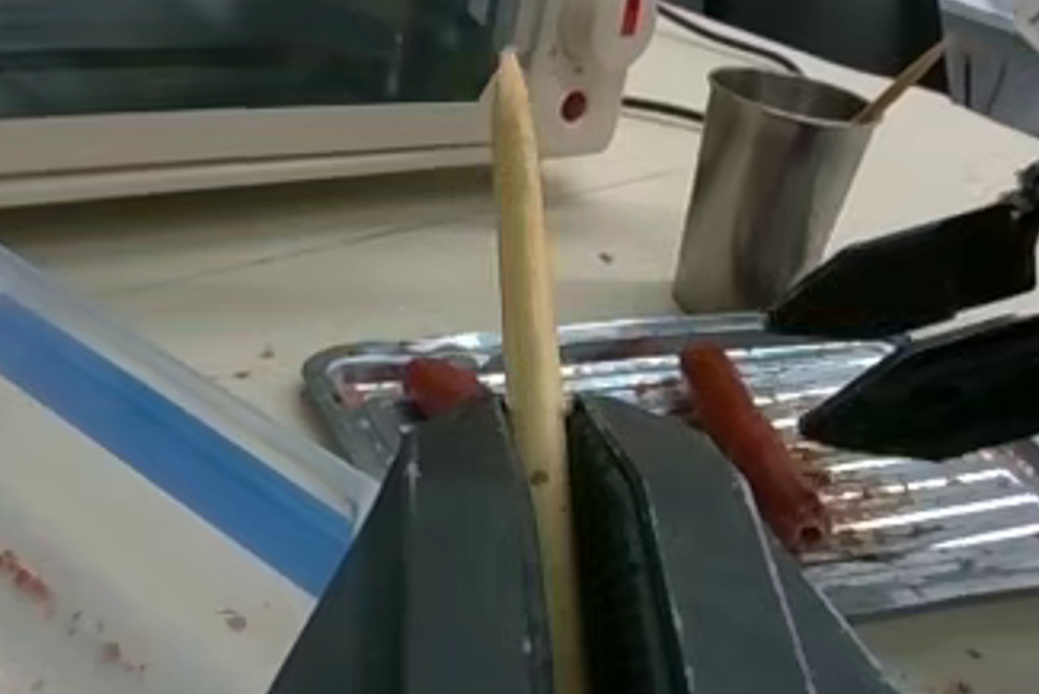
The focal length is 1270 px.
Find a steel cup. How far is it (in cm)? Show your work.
Pixel: (768, 180)
Endpoints: (695, 183), (837, 210)
Size in pixels = √((837 − 695)² + (210 − 183)²) = 145 px
Physical size ≈ 5.2 cm
Depth = focal length × physical size ÷ size in pixels = 1270 × 5.2 ÷ 145 = 45.5 cm
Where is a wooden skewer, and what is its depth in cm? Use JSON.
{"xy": [522, 228], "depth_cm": 12.1}
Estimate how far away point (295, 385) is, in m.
0.364
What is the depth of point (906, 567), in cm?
32.6
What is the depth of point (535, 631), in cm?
6.7
